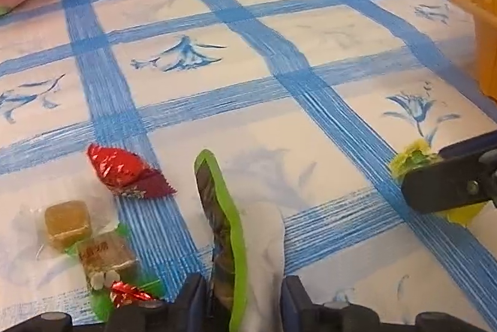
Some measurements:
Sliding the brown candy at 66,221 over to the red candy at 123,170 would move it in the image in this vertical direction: up.
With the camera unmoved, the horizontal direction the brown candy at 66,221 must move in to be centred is right.
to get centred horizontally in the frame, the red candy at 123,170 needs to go right.
